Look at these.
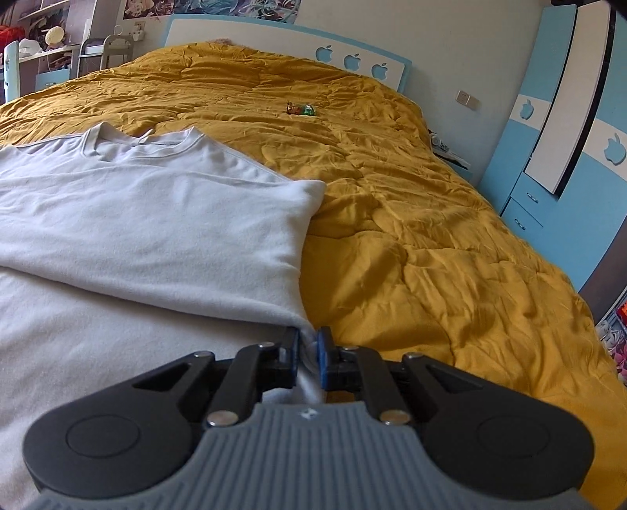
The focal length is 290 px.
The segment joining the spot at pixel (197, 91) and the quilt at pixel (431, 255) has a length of 100.7 centimetres.
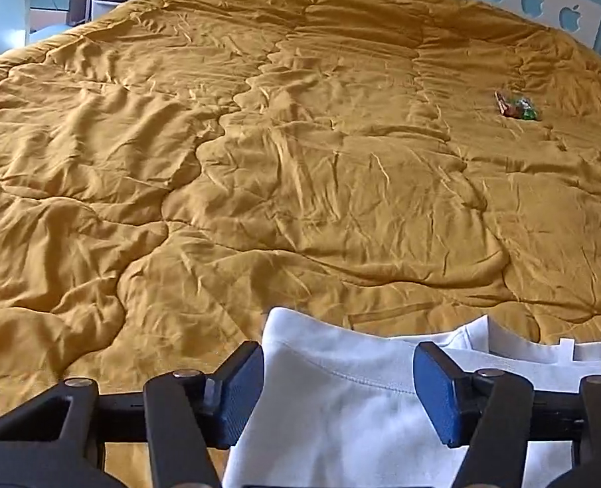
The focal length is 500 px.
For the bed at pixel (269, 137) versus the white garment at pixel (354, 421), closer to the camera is the white garment.
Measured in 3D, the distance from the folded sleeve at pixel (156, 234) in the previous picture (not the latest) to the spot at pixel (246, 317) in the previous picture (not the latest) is 9.2 centimetres.
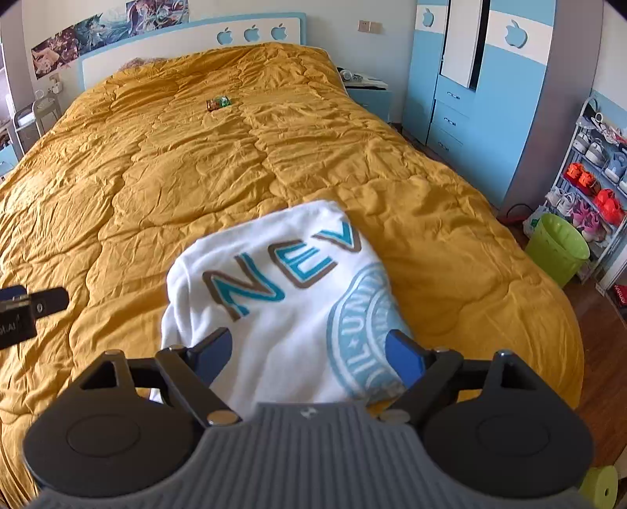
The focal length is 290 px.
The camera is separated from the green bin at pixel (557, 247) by 90.8 centimetres.
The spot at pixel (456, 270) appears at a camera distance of 36.6 centimetres.
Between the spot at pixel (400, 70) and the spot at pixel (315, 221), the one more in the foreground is the spot at pixel (315, 221).
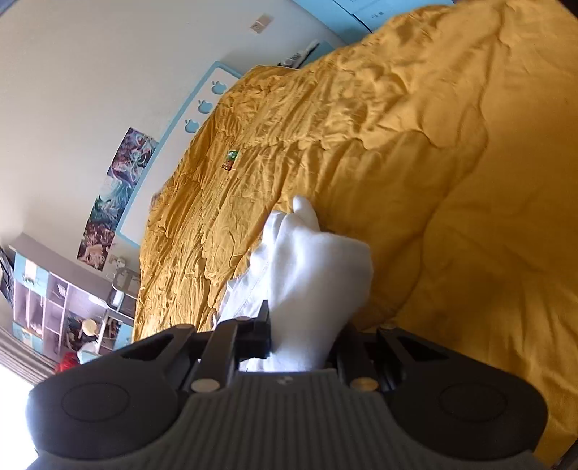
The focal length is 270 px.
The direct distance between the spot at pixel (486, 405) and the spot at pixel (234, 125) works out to 162.9 centimetres.
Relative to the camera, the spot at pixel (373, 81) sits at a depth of 35.3 centimetres.
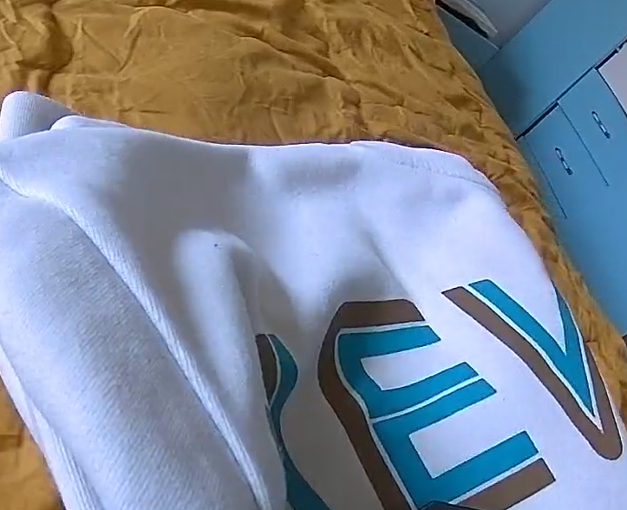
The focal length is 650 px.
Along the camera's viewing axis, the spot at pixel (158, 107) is 49.9 centimetres out.
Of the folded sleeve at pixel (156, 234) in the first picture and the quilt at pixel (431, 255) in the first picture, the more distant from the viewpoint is the quilt.
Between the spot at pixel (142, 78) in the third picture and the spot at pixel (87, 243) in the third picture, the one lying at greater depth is the spot at pixel (142, 78) in the third picture.
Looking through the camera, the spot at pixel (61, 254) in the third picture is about 42.0 centimetres away.
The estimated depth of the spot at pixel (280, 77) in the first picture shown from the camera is 119.9 centimetres.
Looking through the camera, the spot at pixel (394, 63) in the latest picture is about 92.4 centimetres away.
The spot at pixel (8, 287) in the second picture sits 32.4 centimetres from the camera.
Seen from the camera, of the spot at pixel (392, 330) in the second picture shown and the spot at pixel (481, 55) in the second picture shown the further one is the spot at pixel (481, 55) in the second picture shown.
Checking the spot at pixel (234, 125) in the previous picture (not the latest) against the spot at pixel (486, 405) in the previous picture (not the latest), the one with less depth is the spot at pixel (486, 405) in the previous picture (not the latest).
